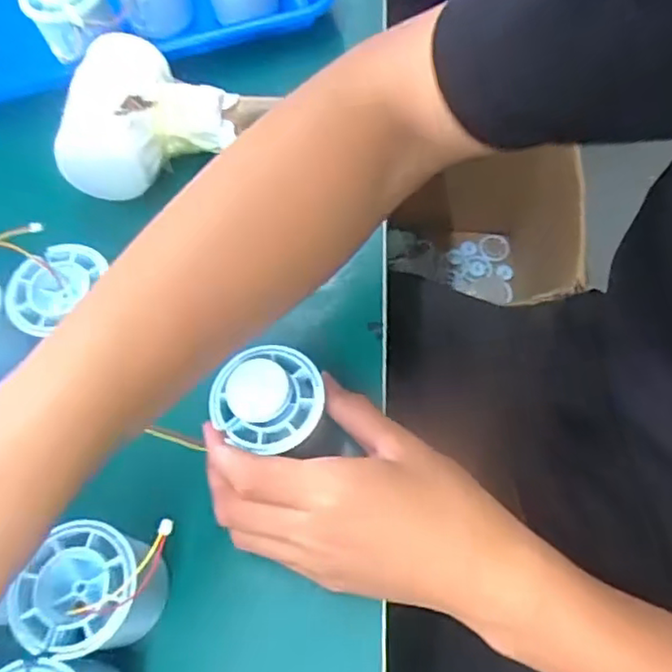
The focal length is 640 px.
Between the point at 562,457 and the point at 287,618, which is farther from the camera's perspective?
the point at 562,457

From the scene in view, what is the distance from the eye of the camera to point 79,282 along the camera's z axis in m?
0.362

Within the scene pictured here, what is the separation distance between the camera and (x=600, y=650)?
274mm

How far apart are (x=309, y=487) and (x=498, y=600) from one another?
96mm

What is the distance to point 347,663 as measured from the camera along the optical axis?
0.311 metres

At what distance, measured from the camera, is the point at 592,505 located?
413mm

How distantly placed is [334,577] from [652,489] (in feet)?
0.694

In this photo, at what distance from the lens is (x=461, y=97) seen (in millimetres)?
247

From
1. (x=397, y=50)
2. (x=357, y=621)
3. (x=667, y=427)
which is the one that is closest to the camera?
(x=397, y=50)

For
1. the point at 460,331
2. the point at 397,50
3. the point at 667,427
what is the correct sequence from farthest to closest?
the point at 460,331 → the point at 667,427 → the point at 397,50

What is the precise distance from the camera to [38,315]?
1.150ft

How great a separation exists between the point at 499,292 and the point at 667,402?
82.5 cm

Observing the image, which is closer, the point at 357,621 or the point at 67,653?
the point at 67,653

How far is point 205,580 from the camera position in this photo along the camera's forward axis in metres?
0.335

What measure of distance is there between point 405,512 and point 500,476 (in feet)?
0.573

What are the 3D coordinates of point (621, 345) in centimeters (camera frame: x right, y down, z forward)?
(16.8, 0.6, 36.8)

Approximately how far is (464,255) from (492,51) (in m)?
0.979

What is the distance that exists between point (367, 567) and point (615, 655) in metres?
0.112

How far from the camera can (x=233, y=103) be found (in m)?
0.409

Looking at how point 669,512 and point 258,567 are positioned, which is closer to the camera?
point 258,567

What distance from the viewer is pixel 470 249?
1.192 m

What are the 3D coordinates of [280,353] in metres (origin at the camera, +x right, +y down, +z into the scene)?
(-0.028, 0.009, 0.327)

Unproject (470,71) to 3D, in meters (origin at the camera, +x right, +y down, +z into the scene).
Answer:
(0.052, -0.102, 0.243)
